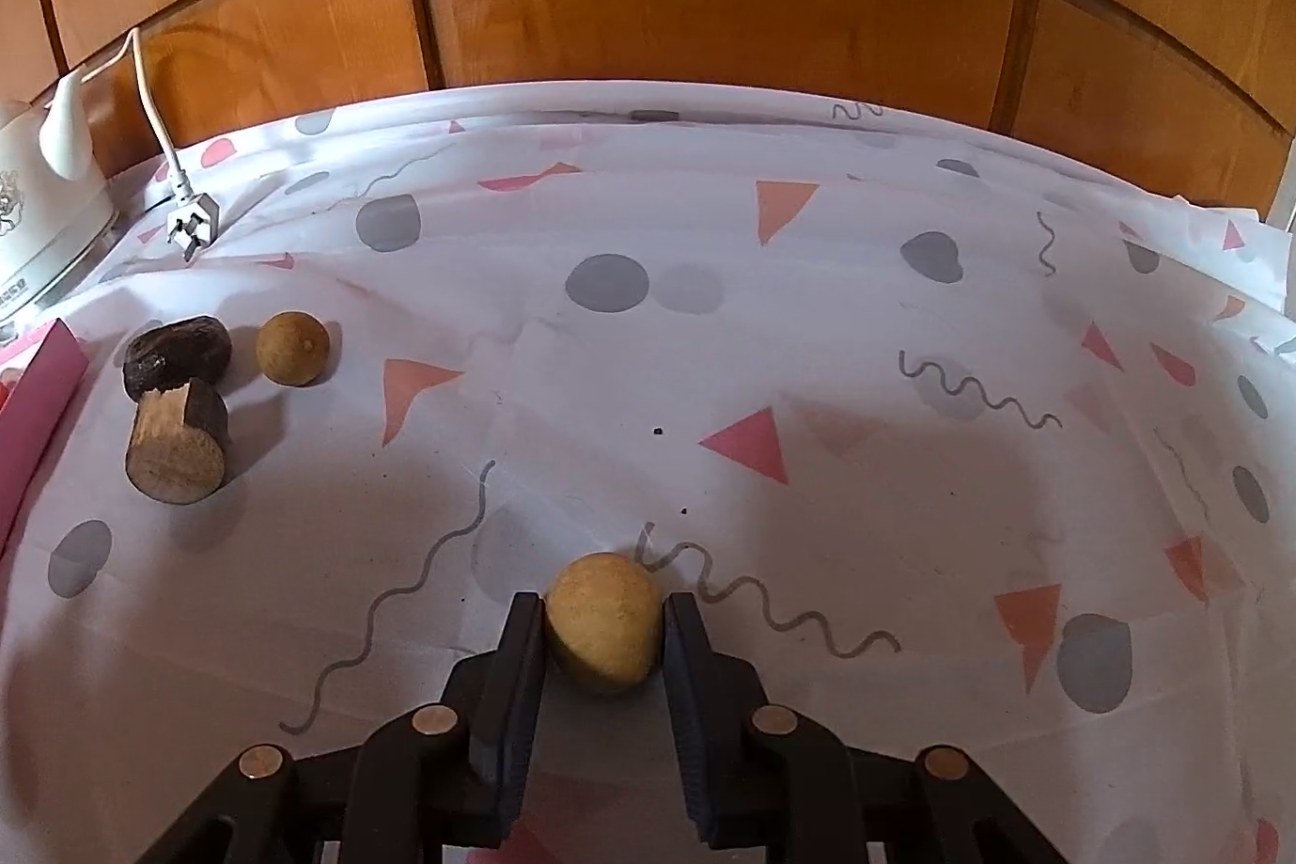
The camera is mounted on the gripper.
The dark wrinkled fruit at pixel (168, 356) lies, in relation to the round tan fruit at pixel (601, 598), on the left side of it in the image.
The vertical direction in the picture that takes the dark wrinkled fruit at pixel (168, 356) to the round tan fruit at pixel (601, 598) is down.
